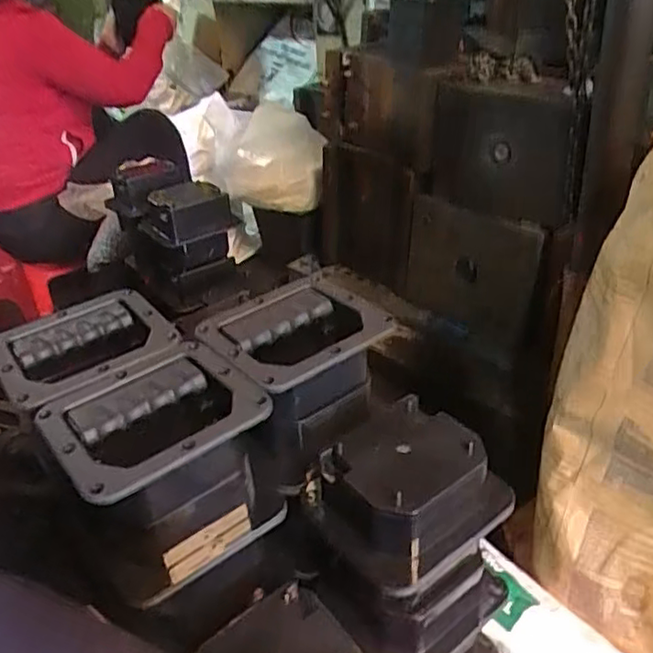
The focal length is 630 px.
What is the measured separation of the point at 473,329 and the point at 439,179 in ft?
1.279

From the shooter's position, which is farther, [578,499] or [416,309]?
[416,309]

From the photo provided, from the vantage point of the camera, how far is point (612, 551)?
2.569ft

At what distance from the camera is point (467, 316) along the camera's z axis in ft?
4.480

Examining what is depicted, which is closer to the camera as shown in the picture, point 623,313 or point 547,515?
point 623,313

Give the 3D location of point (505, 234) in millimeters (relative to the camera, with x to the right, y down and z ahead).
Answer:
(361, -185, 1260)

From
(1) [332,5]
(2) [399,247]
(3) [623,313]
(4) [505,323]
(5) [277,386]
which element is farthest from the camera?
(1) [332,5]

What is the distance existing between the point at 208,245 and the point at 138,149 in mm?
763

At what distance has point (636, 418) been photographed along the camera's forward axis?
2.352 ft

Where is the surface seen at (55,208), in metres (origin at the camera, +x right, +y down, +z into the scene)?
(-0.655, -0.285, 1.514)

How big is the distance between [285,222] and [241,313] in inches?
48.26

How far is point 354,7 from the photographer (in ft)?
7.730

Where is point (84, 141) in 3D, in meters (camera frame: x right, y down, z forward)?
(-0.661, -0.505, 1.712)

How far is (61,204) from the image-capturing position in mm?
1478

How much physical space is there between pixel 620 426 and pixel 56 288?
60.09 inches

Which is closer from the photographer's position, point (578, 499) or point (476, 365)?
point (578, 499)

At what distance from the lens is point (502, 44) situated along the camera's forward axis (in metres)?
1.439

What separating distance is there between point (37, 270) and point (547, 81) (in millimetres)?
1392

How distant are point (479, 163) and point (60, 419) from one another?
43.84 inches

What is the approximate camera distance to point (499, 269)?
1288mm

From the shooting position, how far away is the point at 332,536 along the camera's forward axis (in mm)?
537

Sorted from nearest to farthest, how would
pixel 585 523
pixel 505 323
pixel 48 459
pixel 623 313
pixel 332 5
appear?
pixel 623 313 < pixel 585 523 < pixel 48 459 < pixel 505 323 < pixel 332 5

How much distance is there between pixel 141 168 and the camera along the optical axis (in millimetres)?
1338
